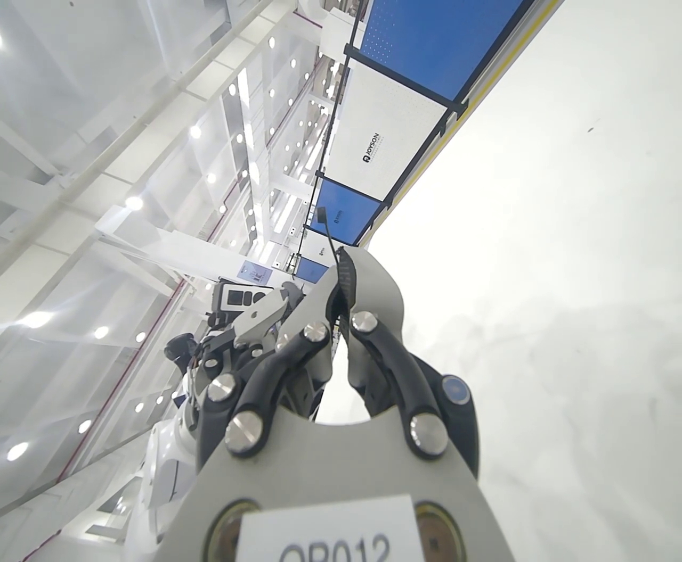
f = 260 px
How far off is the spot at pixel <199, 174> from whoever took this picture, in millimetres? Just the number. 4838
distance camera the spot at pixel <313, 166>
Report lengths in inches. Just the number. 249.3
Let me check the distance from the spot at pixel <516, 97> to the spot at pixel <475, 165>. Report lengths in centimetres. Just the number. 8.0
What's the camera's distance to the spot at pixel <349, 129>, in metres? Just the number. 2.505
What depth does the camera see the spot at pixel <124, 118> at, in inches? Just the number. 136.1
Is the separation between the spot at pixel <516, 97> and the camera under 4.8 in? No.
